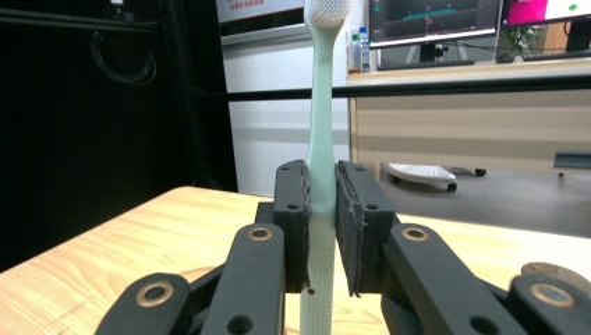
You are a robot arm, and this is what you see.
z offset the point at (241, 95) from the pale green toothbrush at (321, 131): 124.3 centimetres
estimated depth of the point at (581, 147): 113.0 centimetres
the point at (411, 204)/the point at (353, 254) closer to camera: the point at (353, 254)
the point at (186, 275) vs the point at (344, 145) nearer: the point at (186, 275)
